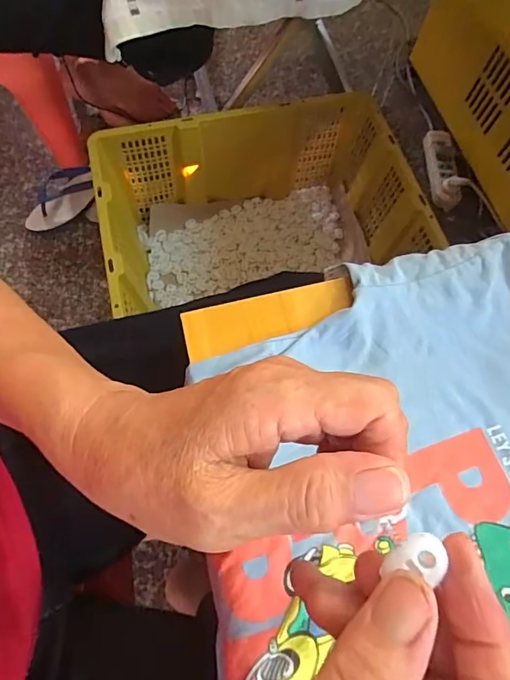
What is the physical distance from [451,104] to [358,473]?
3.509ft

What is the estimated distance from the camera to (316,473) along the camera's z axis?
6.40 inches

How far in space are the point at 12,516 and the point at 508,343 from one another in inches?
14.05

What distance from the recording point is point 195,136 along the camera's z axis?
727mm

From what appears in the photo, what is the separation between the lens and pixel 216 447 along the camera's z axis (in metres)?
0.169

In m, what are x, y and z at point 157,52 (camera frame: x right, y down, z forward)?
(-0.117, -0.345, 0.512)

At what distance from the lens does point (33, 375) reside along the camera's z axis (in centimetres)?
21.8

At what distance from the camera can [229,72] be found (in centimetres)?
105.2

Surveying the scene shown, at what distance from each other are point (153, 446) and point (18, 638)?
0.225 meters

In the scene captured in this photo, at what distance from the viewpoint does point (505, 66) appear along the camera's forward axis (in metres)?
0.784

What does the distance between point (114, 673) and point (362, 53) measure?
1218 millimetres

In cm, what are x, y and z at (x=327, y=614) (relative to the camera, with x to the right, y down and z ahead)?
(2.4, 8.9, 17.4)

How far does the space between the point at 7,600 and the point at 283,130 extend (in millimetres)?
694

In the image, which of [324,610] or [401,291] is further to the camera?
[401,291]

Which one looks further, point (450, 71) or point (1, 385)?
point (450, 71)

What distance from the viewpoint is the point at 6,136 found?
956 mm

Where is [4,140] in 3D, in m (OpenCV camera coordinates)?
(-0.536, -0.433, 0.955)

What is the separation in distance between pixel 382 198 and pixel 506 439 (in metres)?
0.575

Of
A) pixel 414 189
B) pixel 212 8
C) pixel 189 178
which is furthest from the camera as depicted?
pixel 189 178

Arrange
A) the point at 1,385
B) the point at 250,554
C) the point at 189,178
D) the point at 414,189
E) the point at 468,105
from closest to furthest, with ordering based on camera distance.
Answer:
the point at 1,385 < the point at 250,554 < the point at 414,189 < the point at 189,178 < the point at 468,105

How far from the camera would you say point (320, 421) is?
169mm

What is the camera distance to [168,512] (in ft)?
0.561

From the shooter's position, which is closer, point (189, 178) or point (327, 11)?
point (327, 11)
